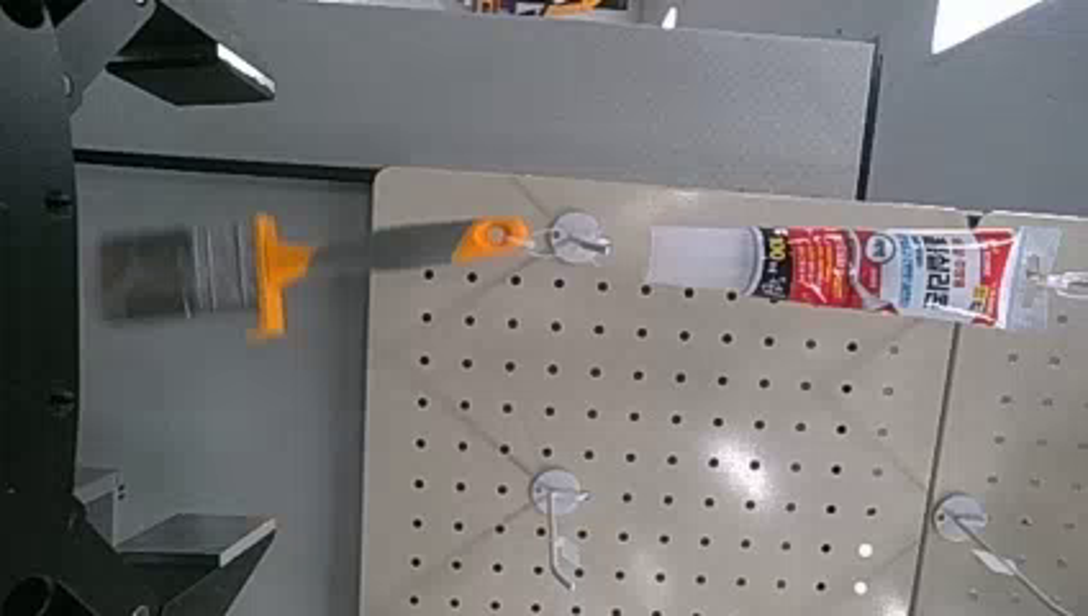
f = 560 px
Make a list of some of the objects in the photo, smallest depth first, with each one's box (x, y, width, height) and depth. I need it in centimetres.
1. metal pegboard hook: [526, 210, 87, 54]; 32.2 cm
2. metal pegboard hook: [531, 470, 59, 120]; 38.1 cm
3. beige pegboard: [362, 169, 600, 447]; 38.1 cm
4. beige pegboard: [919, 216, 169, 400]; 38.2 cm
5. metal pegboard hook: [931, 493, 142, 123]; 38.7 cm

